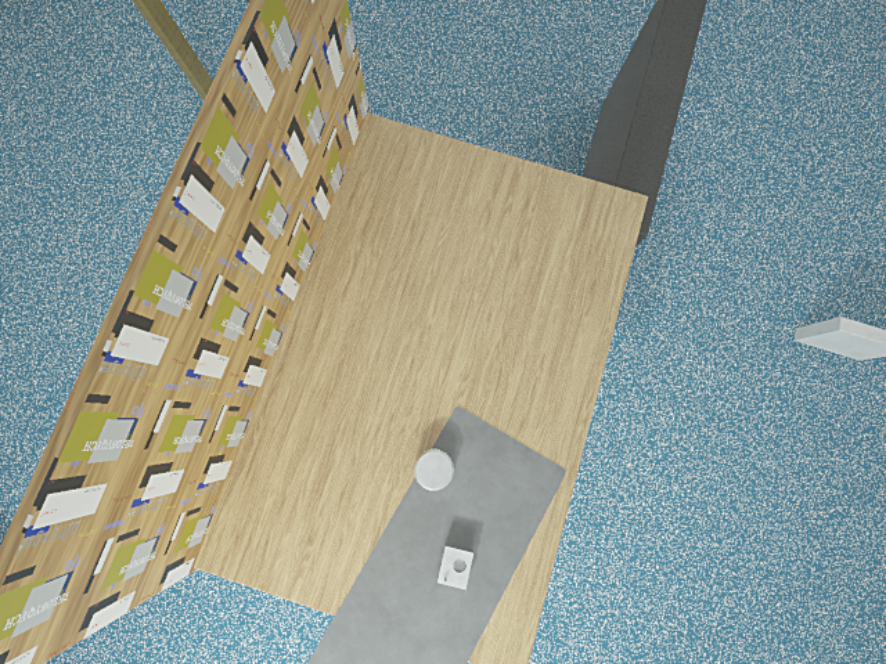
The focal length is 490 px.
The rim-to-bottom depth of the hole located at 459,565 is 1.2 cm.
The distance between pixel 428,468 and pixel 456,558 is 19.0 cm.
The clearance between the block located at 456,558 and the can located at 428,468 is 11.3 cm.
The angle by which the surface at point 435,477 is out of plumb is 90 degrees.
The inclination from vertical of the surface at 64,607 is 0 degrees.
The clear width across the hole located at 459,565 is 2.7 cm.
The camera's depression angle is 79 degrees.
